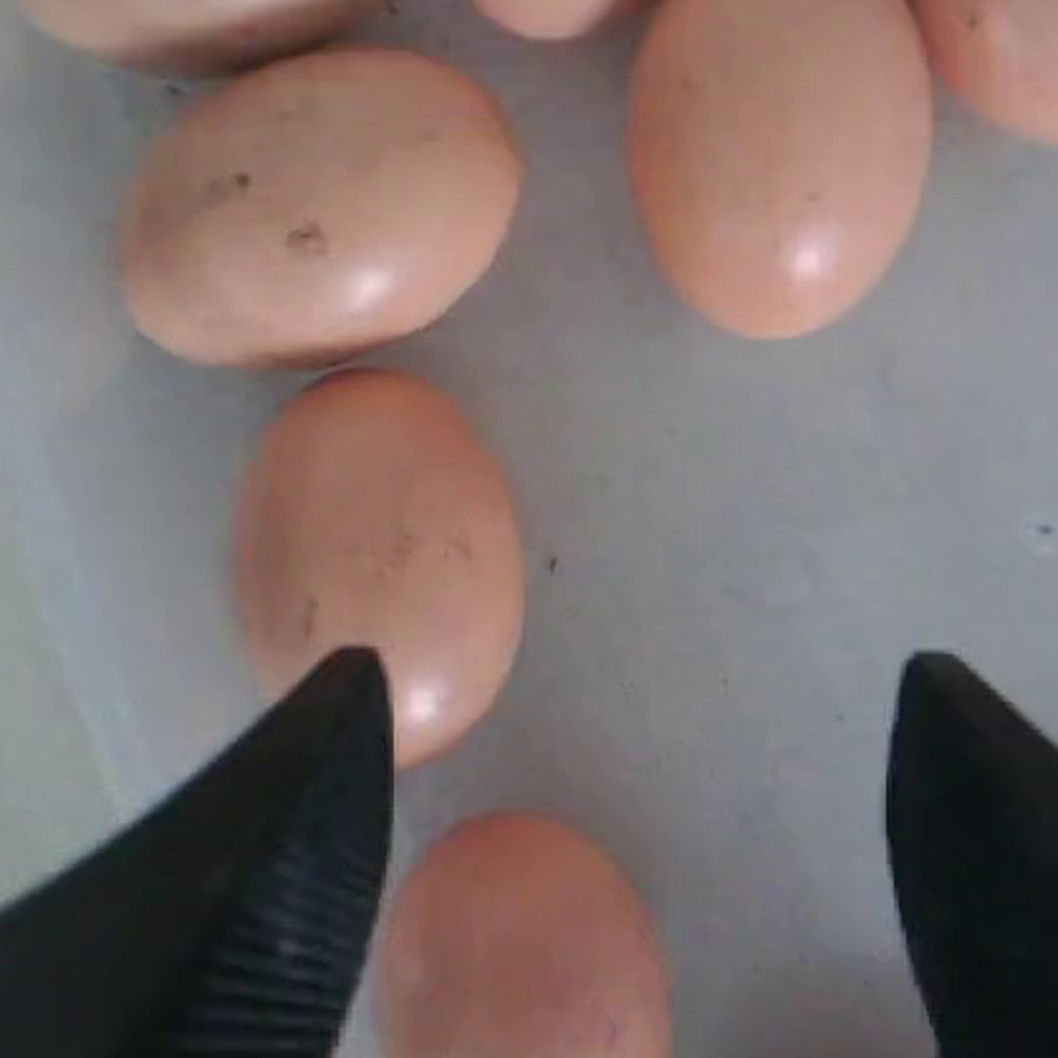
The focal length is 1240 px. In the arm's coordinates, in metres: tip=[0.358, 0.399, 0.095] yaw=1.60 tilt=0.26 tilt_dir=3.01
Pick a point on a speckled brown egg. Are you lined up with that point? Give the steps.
Speckled brown egg: at (781, 82)
Going straight down, the gripper lands at: (621, 546)
Error right in the picture ≈ 0.018 m
Error up in the picture ≈ 0.070 m
Picture right, in the arm's axes = (cos(yaw), sin(yaw)) = (cos(1.60), sin(1.60)) = (-0.029, 1.000)
Picture up, in the arm's axes = (-sin(yaw), cos(yaw)) = (-1.000, -0.029)
Move = error right · picture right + error up · picture up = 0.018 · (-0.029, 1.000) + 0.070 · (-1.000, -0.029) = (-0.071, 0.016) m
New position = tip + move = (0.358, 0.399) + (-0.071, 0.016) = (0.287, 0.415) m
Length of the move = √((-0.071)² + 0.016²) = 0.073 m
Lined up (within 0.02 m)? 0.073 ≥ 0.02, so no
